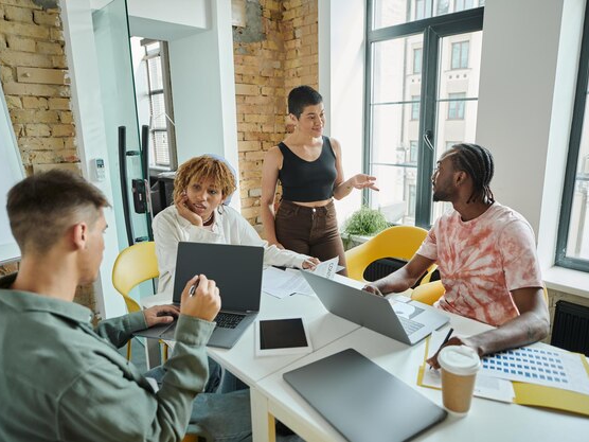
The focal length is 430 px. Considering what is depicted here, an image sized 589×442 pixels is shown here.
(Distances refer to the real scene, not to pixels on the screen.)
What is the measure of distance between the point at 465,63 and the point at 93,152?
8.47 feet

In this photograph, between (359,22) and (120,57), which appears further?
(359,22)

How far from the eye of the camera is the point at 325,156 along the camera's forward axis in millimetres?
2542

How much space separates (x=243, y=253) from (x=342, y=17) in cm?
255

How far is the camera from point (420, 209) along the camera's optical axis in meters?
3.33

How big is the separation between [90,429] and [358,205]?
3152mm

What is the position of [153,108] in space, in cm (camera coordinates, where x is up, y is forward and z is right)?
(149, 569, -188)

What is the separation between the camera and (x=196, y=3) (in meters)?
3.21

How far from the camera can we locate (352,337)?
4.54 feet

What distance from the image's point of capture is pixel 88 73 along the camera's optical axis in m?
2.71

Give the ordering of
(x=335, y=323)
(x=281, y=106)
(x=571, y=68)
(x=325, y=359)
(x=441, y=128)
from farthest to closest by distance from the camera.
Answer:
(x=281, y=106), (x=441, y=128), (x=571, y=68), (x=335, y=323), (x=325, y=359)

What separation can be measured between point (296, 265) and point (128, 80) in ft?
5.15

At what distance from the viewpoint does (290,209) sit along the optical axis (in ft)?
8.34

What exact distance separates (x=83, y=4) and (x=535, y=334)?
2.95 m

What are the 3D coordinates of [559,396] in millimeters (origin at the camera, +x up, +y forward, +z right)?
(-426, 1018, 643)

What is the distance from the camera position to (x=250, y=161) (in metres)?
3.76

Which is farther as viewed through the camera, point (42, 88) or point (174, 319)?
point (42, 88)

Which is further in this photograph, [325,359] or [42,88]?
[42,88]

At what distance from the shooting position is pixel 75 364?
0.81 meters

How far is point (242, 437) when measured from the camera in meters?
1.19

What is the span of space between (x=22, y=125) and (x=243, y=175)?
1.66 metres

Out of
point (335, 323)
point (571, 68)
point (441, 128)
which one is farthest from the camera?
point (441, 128)

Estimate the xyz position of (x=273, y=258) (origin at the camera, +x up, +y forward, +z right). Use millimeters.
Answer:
(-182, 2084, -100)
